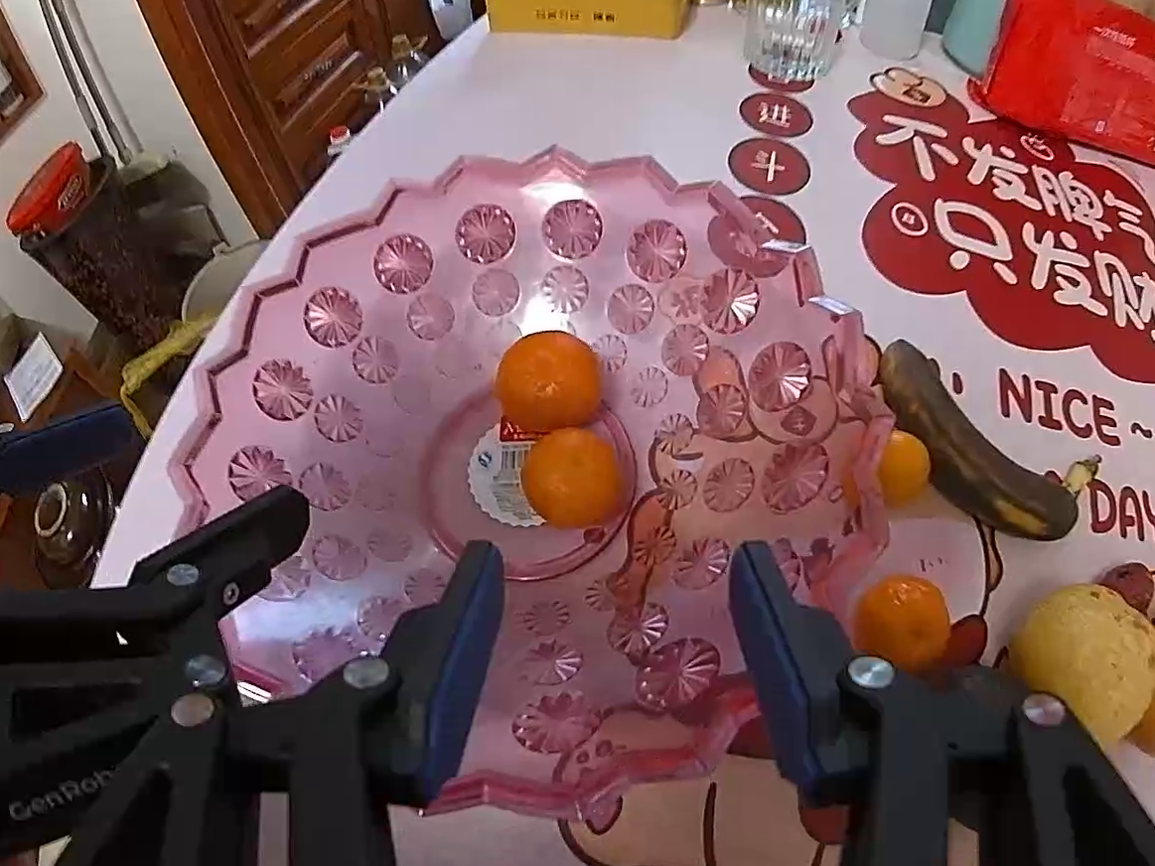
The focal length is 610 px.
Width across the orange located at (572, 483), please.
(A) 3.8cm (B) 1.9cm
(A) 3.8cm
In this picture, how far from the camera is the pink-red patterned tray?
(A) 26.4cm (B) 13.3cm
(A) 26.4cm
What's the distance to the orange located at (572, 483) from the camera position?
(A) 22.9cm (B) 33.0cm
(A) 22.9cm
